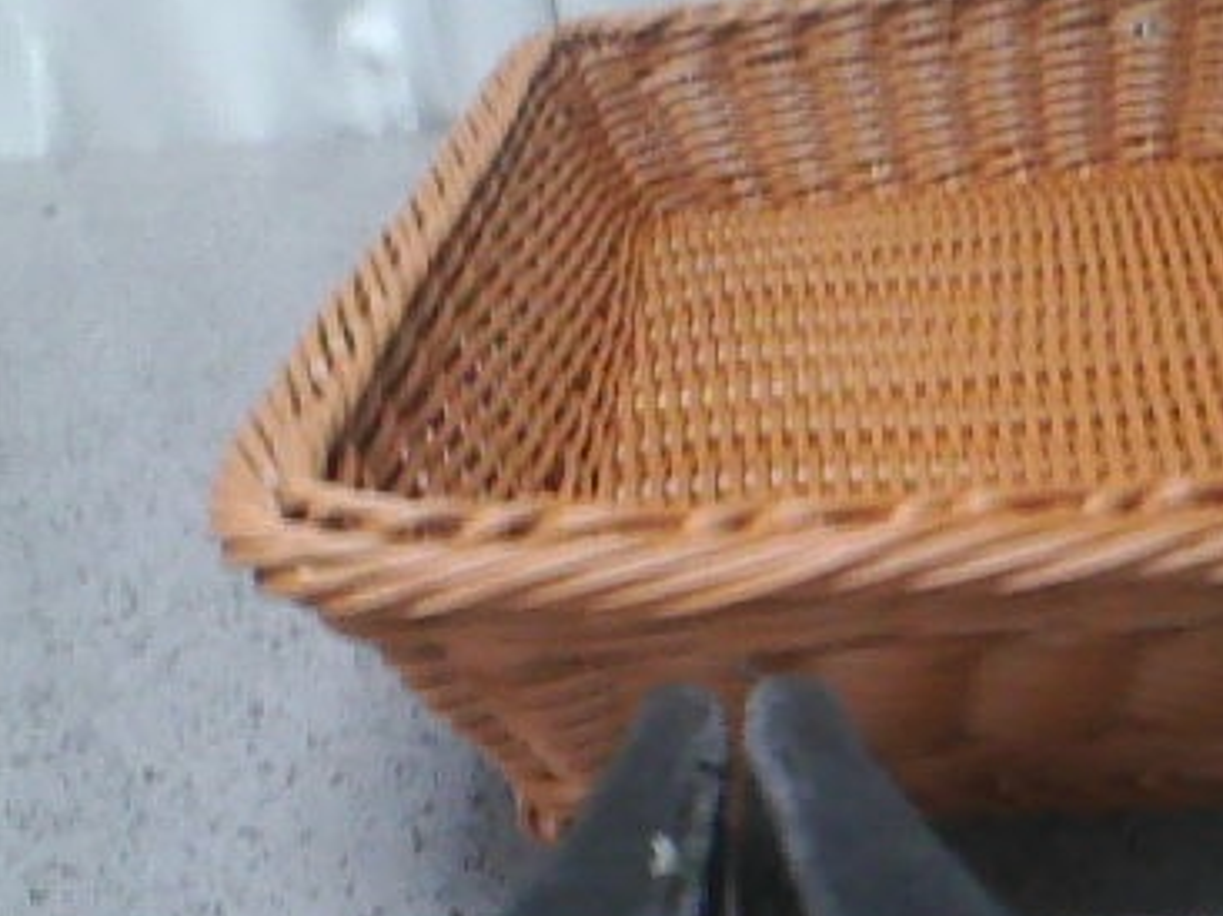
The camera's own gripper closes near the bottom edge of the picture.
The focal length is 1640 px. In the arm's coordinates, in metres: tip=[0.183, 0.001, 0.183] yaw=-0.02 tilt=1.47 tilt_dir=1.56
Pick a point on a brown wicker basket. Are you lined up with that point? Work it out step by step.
Brown wicker basket: pixel (1204, 376)
Where the gripper would land if lowered vertically: below the image
Offset right in the image ≈ 0.103 m
Offset up in the image ≈ 0.229 m
Image right, in the arm's axes = (cos(yaw), sin(yaw)) = (cos(-0.02), sin(-0.02)) = (1.000, -0.020)
Image up, in the arm's axes = (-sin(yaw), cos(yaw)) = (0.020, 1.000)
Move = offset right × image right + offset up × image up = 0.103 × (1.000, -0.020) + 0.229 × (0.020, 1.000) = (0.108, 0.227) m
Target = tip + move = (0.183, 0.001) + (0.108, 0.227) = (0.291, 0.228) m
Length of the move = √(0.108² + 0.227²) = 0.251 m
Lined up (within 0.02 m)? 0.251 ≥ 0.02, so no
